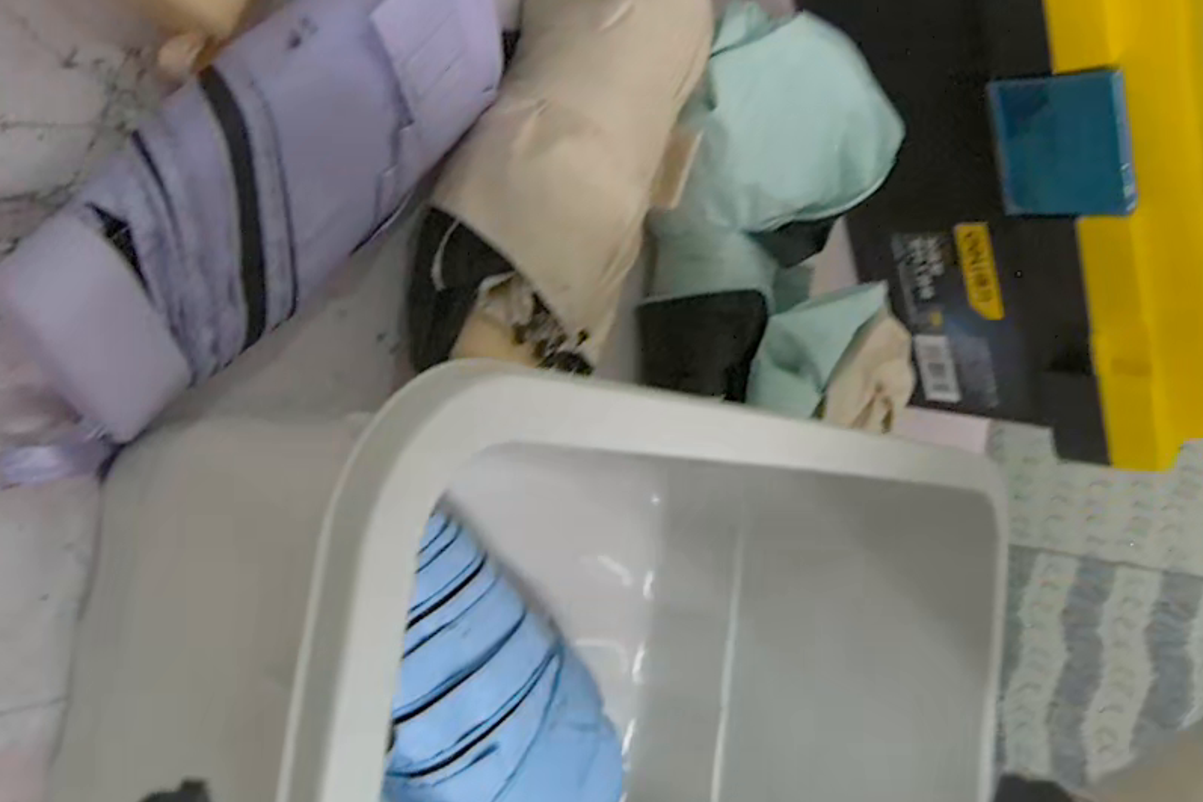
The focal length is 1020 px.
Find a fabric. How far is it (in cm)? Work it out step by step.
Position in the image: (284, 154)
Endpoints: (191, 83), (346, 257)
Apparent size = √((346 - 191)² + (257 - 83)²) = 233 px
Real size ≈ 5.9 cm
Depth = focal length × real size / apparent size = 1020 × 5.9 / 233 = 25.8 cm
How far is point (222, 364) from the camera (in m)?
0.272
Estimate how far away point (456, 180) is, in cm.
31.9
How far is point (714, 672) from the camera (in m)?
0.421
